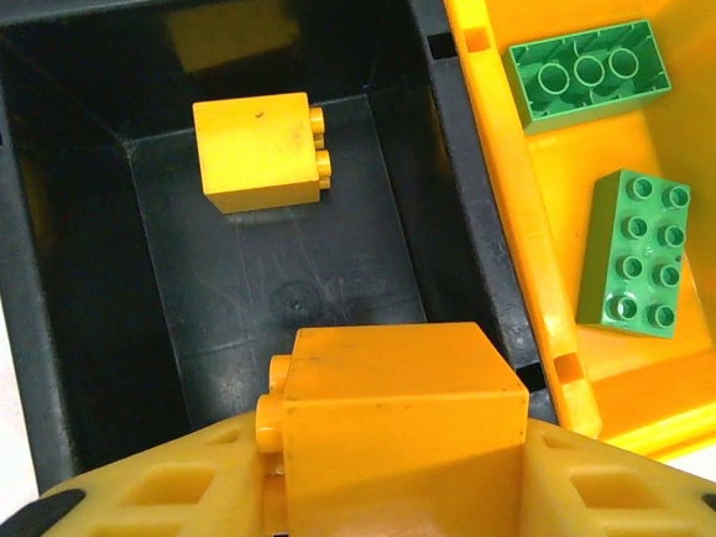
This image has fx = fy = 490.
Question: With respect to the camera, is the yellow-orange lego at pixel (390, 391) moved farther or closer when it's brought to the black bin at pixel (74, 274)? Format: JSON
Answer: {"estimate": "farther"}

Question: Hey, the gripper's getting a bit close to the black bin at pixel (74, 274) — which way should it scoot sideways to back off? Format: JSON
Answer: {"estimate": "right"}

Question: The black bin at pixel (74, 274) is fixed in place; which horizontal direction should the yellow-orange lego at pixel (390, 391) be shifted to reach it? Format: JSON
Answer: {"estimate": "left"}

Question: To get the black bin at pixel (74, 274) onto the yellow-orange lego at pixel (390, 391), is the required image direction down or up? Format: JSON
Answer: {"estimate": "down"}

